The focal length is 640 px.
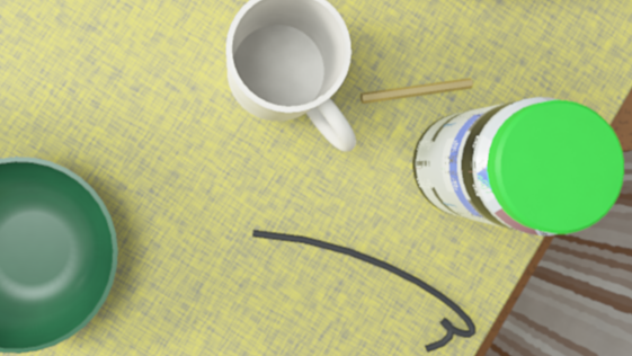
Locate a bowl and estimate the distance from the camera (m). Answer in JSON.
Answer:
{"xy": [17, 255], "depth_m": 0.442}

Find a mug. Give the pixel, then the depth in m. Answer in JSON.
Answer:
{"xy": [291, 60], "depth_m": 0.462}

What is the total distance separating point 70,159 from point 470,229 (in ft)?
0.971

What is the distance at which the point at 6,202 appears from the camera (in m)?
0.438

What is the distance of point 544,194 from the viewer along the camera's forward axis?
33.7 centimetres

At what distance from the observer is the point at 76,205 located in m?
0.442

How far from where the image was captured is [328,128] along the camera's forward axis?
44.1 cm

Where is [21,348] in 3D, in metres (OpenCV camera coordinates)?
(-0.191, 0.111, 0.414)

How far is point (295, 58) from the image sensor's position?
1.519 feet

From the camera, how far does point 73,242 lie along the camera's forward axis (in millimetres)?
446

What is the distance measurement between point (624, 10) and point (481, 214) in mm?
236

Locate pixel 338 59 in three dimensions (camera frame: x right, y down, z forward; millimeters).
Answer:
(14, -75, 402)

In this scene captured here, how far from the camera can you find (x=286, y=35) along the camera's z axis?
18.17 inches

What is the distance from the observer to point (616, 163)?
0.342 meters
